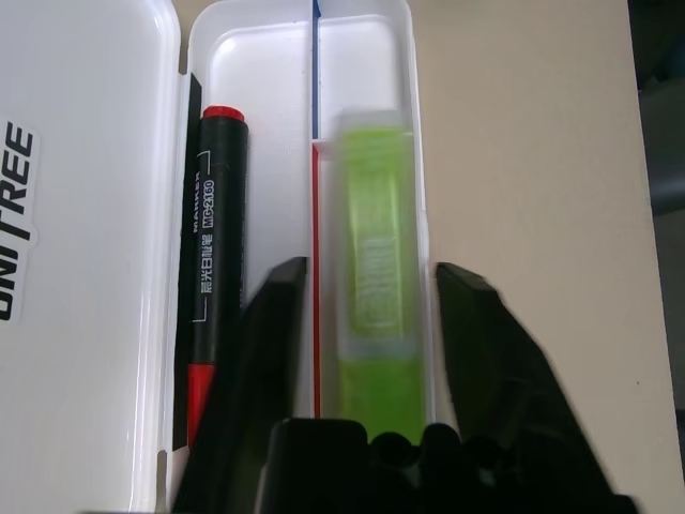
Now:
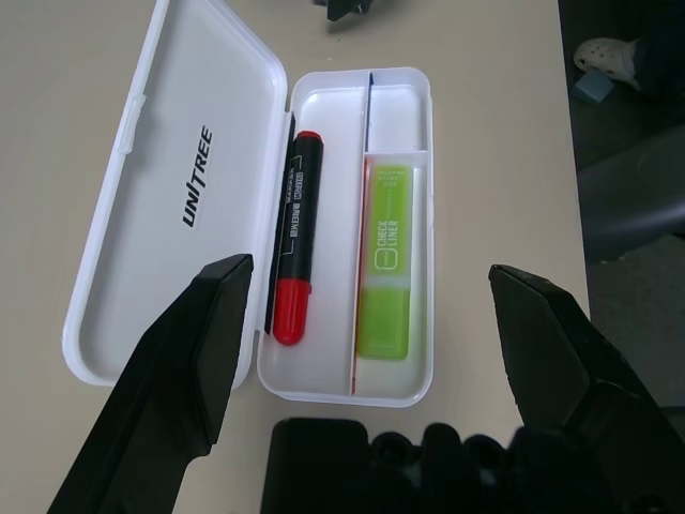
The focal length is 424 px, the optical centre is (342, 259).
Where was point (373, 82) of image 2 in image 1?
[319, 14]
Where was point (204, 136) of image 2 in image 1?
[15, 143]
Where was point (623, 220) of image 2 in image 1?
[657, 178]
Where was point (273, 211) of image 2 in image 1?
[172, 254]
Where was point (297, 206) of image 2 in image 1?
[207, 239]
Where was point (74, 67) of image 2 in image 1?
out of view
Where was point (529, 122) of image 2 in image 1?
[571, 71]
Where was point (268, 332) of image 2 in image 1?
[183, 447]
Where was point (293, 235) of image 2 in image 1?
[206, 289]
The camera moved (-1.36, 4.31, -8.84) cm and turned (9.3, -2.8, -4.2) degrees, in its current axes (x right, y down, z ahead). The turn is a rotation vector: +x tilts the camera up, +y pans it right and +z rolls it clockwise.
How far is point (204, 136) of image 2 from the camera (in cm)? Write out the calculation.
Match in image 1: (15, 143)
Lens distortion: small
With the camera's turn undone = (15, 143) rotated by (-9.3, 2.8, 4.2) degrees = (63, 196)
Shift in x = 63 - 204 = -141 px
Pixels from centre = 63 - 342 = -279 px
Depth = (focal length · move right - pixels from centre · move ahead) / shift = (424 · (-1.36) - (-279) · (-8.84)) / (-141) = (-576.64 - 2466.36) / (-141) = -3043 / (-141) = 21.6 cm
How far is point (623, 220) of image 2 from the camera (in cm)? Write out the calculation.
Match in image 1: (657, 178)
Lens distortion: small
With the camera's turn undone = (657, 178) rotated by (-9.3, 2.8, 4.2) degrees = (689, 270)
Shift in x = 689 - 623 = 66 px
Pixels from centre = 689 - 342 = 347 px
Depth = (focal length · move right - pixels from centre · move ahead) / shift = (424 · (-1.36) - 347 · (-8.84)) / 66 = (-576.64 - (-3067.48)) / 66 = 2490.84 / 66 = 37.7 cm
